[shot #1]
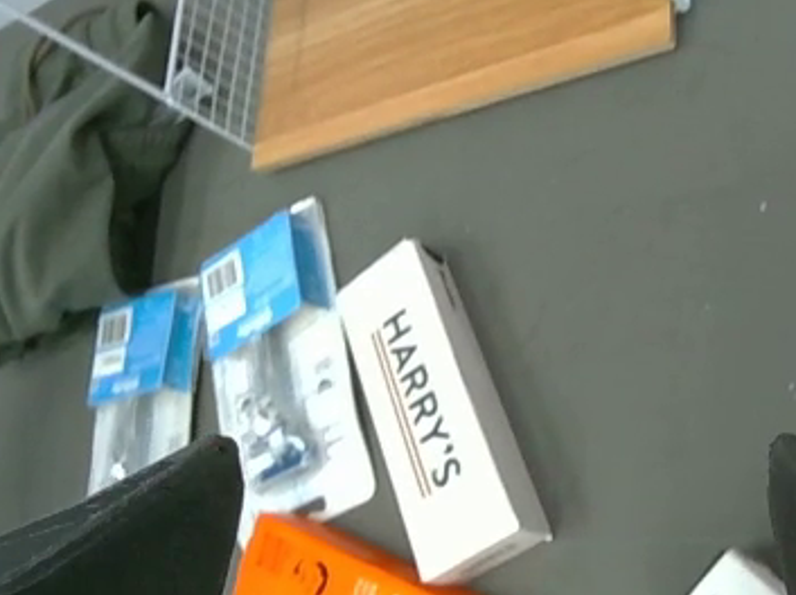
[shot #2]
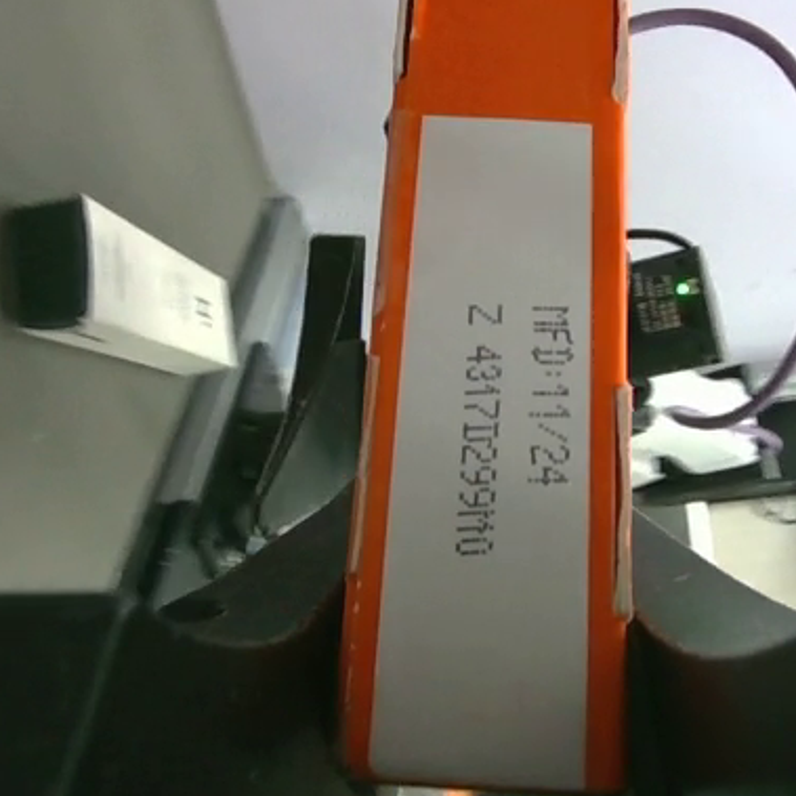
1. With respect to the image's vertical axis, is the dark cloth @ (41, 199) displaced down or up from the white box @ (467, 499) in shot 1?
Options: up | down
up
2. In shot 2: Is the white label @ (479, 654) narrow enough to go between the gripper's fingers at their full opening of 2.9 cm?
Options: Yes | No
Yes
